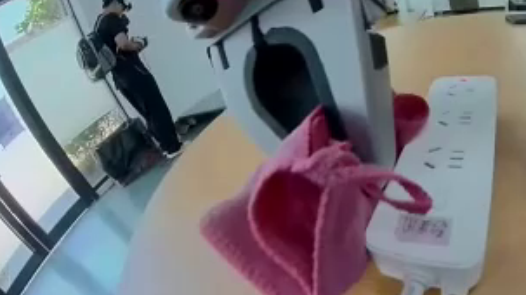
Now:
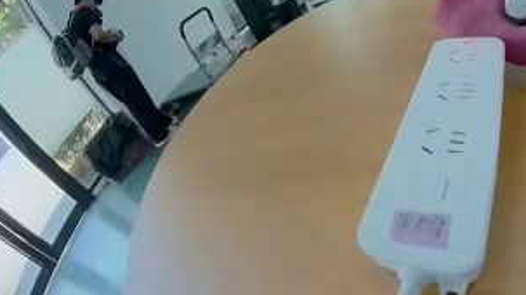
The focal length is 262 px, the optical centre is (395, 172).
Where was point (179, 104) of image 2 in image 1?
[195, 121]
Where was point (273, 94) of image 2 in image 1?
hidden
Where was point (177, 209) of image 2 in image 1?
[182, 217]
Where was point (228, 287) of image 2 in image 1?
out of view
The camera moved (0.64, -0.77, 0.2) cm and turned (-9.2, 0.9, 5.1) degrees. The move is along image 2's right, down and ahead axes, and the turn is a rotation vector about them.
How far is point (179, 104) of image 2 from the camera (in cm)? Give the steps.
In image 1: (195, 121)
Lens distortion: too large to triangulate
Estimated depth ≈ 253.0 cm
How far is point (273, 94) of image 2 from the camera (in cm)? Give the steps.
In image 1: hidden, so can't triangulate
Estimated depth ≈ 30.1 cm
